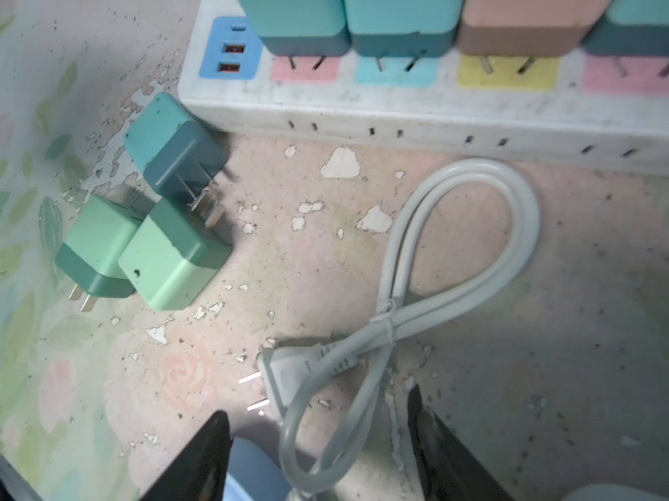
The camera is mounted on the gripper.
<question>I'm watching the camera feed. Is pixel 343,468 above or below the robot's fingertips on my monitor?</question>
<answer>below</answer>
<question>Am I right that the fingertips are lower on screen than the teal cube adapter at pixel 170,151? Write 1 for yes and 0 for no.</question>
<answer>1</answer>
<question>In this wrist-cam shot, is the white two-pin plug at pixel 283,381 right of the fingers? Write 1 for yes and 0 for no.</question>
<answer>0</answer>
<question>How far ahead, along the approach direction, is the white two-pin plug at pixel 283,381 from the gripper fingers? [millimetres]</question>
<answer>32 mm</answer>
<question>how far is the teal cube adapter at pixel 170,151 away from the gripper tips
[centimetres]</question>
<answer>14.5 cm</answer>
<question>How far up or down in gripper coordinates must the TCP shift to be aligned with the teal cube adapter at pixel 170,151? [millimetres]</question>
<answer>69 mm up</answer>
